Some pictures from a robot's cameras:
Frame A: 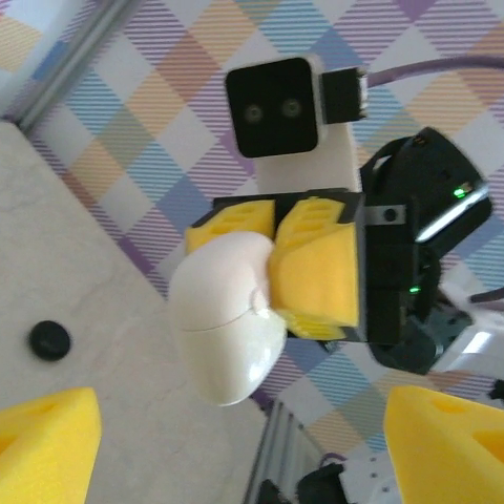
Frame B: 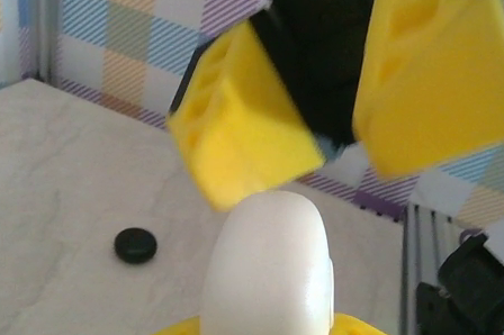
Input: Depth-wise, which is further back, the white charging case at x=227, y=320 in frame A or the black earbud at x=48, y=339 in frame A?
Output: black earbud
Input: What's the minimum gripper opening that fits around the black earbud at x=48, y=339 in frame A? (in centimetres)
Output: 4.8
